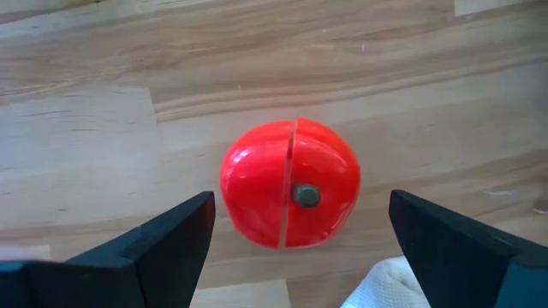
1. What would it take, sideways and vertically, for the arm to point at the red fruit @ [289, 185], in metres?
left 0.006m; up 0.009m
